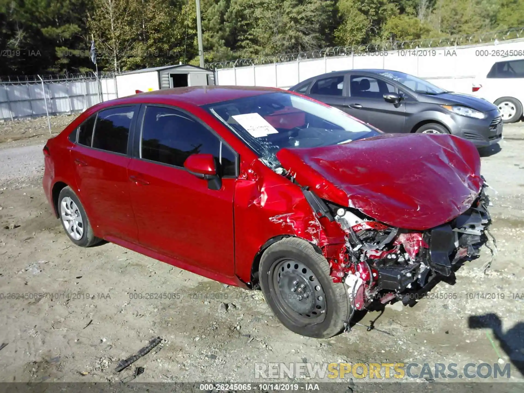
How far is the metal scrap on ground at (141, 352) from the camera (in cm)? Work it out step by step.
Opposite edges: (114, 370), (161, 338)
Real span ≈ 40.2 cm
Span in the image = √((161 - 114)² + (370 - 338)²) = 57 px
Focal length ≈ 450 px
Depth = focal length × real span / span in the image = 450 × 40.2 / 57 = 317.4 cm
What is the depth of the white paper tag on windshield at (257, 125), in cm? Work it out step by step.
Opposite edges: (231, 116), (278, 132)
Real span ≈ 40.0 cm
Span in the image = √((278 - 231)² + (132 - 116)²) = 50 px
Depth = focal length × real span / span in the image = 450 × 40.0 / 50 = 360.0 cm
